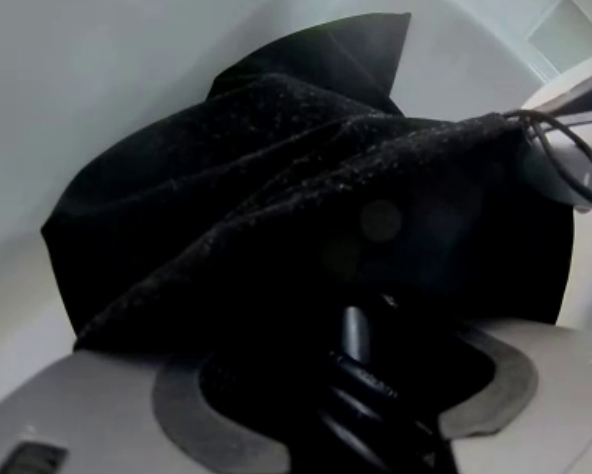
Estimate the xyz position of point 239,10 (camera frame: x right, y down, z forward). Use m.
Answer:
(-0.037, -0.119, 0.093)

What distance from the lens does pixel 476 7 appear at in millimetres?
106

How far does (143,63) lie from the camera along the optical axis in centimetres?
8.1

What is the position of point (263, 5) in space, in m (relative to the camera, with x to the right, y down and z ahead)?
(-0.026, -0.133, 0.100)

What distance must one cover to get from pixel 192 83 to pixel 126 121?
4.0cm

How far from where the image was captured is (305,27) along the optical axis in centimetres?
14.1

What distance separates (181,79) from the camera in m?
0.102

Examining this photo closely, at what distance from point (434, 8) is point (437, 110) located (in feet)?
0.294

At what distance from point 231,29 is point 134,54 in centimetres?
5.7

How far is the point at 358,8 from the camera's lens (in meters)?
0.138

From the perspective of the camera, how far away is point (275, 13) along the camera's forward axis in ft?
0.365

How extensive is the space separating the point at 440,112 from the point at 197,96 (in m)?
0.194

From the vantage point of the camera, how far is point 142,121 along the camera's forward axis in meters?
0.103

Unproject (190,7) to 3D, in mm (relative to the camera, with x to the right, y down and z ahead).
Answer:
(-54, -99, 74)

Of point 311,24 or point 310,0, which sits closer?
point 310,0

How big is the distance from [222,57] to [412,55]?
0.153 m

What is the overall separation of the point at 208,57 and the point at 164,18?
1.40 inches

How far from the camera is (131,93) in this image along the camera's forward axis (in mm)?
87

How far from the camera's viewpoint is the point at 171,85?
101 mm
